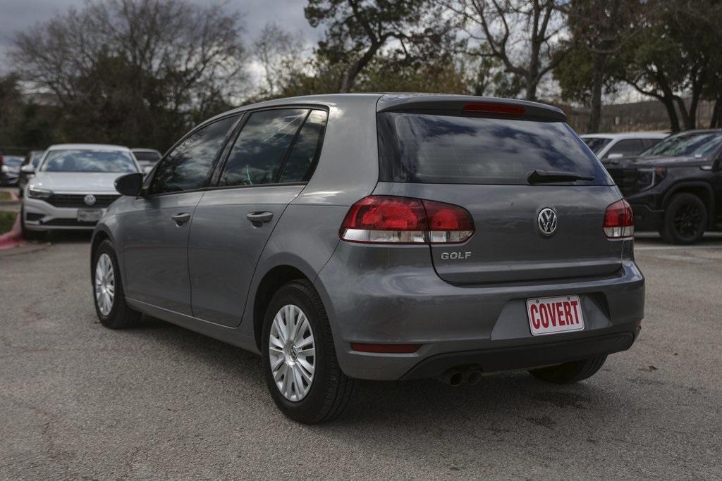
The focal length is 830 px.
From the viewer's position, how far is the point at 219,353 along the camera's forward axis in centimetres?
571

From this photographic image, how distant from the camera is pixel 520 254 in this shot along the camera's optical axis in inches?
152

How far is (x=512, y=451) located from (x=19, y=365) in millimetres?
3248

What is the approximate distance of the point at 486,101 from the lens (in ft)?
13.6

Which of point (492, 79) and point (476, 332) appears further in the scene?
point (492, 79)

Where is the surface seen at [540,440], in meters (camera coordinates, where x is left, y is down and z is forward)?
(-0.85, 0.95, 3.93)

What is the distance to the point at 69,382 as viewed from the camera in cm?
488

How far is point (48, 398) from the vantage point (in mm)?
4566

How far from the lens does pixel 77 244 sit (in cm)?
1309

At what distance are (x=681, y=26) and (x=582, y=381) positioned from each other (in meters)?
28.3

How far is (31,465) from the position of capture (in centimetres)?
356

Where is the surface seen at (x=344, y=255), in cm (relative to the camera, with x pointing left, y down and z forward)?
(7, 7, 373)

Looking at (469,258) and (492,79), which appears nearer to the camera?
(469,258)

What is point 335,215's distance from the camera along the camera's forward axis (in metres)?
3.84

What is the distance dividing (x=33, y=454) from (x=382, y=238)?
1.83m

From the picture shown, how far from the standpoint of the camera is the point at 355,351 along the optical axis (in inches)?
146

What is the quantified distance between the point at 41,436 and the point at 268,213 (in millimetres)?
1539

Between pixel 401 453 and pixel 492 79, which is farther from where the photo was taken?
pixel 492 79

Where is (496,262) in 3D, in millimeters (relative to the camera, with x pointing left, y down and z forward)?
(-619, 100, 3799)

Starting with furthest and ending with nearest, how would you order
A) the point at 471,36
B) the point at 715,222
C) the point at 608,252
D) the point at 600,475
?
the point at 471,36, the point at 715,222, the point at 608,252, the point at 600,475

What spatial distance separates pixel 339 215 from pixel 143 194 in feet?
8.41

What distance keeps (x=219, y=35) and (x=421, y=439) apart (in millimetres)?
48912

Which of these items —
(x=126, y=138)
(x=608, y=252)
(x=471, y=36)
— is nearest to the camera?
(x=608, y=252)
